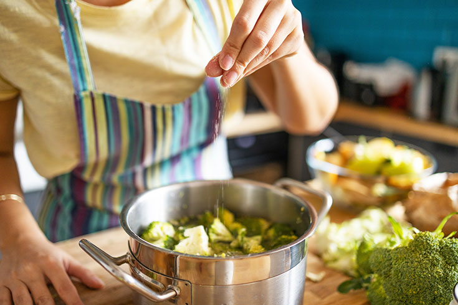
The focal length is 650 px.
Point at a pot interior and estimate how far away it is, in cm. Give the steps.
Location: (212, 200)
Endpoints: (123, 209), (308, 203)
Span in the image = sqrt((308 - 123)^2 + (209 - 203)^2) = 185 px
Actual span ≈ 22.7 cm
Distance = focal length * actual span / span in the image = 650 * 22.7 / 185 = 79.8 cm
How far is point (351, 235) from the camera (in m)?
0.837
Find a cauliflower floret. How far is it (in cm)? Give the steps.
Location: (194, 242)
Endpoints: (174, 249), (207, 238)
Span in the image = sqrt((207 - 174)^2 + (249 - 238)^2) = 35 px
Actual span ≈ 3.7 cm
Distance = focal length * actual span / span in the image = 650 * 3.7 / 35 = 68.7 cm
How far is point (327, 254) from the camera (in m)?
0.804
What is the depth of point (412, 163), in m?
0.978
